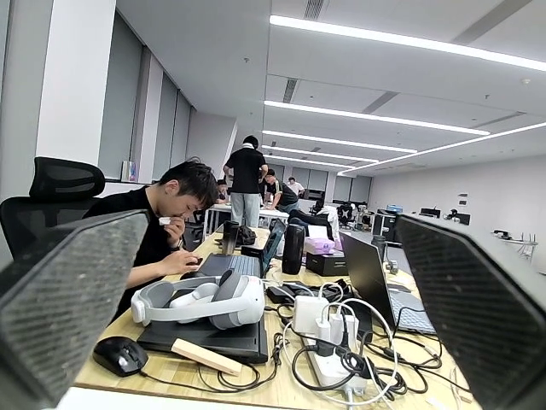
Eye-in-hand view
Q: camera to point [418, 390] distance pls
Tell me briefly.
A: About 49.7 cm.
Q: camera to point [317, 394] distance pls
Tell me briefly.
A: About 45.6 cm.
Q: camera to point [310, 228] distance pls
Tell me briefly.
A: About 122.9 cm.
Q: camera to point [370, 250] distance pls
Tell me briefly.
A: About 76.9 cm.
Q: camera to point [29, 207] distance pls
Tell me briefly.
A: About 87.4 cm.
Q: camera to point [89, 311] distance pls
Tell me briefly.
A: About 6.1 cm.
